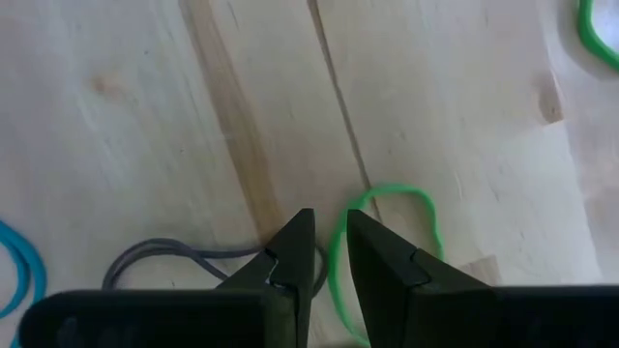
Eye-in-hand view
Quick one: depth of point x=595, y=113? Answer: approx. 0.128 m
How far is point x=150, y=63 from where the picture was taken? Answer: approx. 0.109 m
I need to know which of point x=458, y=277 and point x=441, y=194 is farther from the camera. Answer: point x=441, y=194
Give me the depth of point x=251, y=33. Answer: approx. 0.112 m
Check: point x=597, y=67 nearer than 0.06 m to camera? True or false? Answer: false
Point x=597, y=67 is how far from point x=441, y=194? Answer: approx. 0.083 m
How far does the camera sit from point x=558, y=30? Answer: approx. 0.124 m
